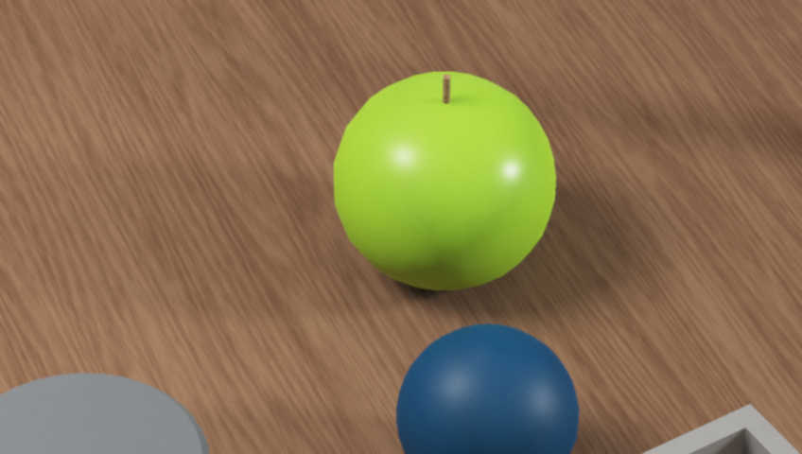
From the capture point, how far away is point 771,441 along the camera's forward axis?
2.614ft

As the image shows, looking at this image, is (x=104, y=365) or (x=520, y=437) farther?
(x=104, y=365)

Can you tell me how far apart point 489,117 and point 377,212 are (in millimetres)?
46

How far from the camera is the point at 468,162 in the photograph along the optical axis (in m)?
0.907

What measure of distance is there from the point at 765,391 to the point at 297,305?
0.502 feet

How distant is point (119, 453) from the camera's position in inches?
29.56

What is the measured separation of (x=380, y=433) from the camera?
0.902 meters

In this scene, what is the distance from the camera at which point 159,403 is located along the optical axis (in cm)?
76.4

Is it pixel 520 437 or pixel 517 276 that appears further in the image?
pixel 517 276

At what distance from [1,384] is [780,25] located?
1.061 ft

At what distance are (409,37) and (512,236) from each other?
0.154 metres

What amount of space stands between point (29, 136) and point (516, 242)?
0.190 m

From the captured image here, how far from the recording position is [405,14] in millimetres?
1061

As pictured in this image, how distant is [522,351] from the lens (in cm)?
85.4

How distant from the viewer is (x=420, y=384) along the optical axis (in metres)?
0.855

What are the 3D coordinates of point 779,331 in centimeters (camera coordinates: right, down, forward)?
(12.2, 3.4, 93.8)

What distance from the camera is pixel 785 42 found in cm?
105.1

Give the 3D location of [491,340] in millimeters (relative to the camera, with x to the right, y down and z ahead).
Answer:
(26, 33, 855)

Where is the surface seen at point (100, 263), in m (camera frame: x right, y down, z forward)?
(-0.099, 0.012, 0.960)
